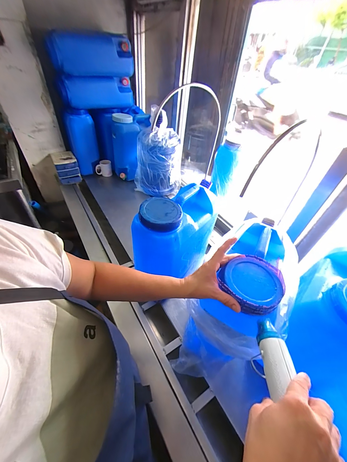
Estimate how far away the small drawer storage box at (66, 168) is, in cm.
133.4
